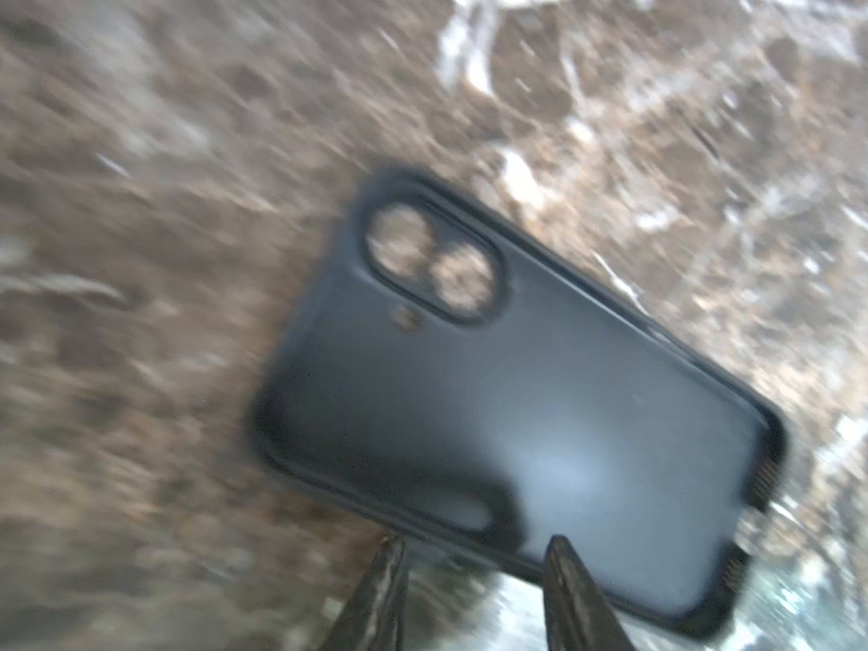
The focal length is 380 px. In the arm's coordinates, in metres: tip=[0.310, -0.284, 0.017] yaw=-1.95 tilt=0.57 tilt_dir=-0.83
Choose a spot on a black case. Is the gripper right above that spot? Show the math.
Black case: pixel (515, 424)
Where the gripper would land: (462, 547)
Offset right in the image ~ 0.015 m
Offset up in the image ~ 0.030 m
Image right, in the arm's axes = (cos(yaw), sin(yaw)) = (cos(-1.95), sin(-1.95)) = (-0.370, -0.929)
Image up, in the arm's axes = (-sin(yaw), cos(yaw)) = (0.929, -0.370)
Move = offset right * image right + offset up * image up = 0.015 * (-0.370, -0.929) + 0.030 * (0.929, -0.370) = (0.022, -0.025) m
Target = tip + move = (0.310, -0.284) + (0.022, -0.025) = (0.332, -0.309) m
Length of the move = sqrt(0.022**2 + (-0.025)**2) = 0.033 m
Lined up (within 0.02 m)? 0.033 >= 0.02, so no
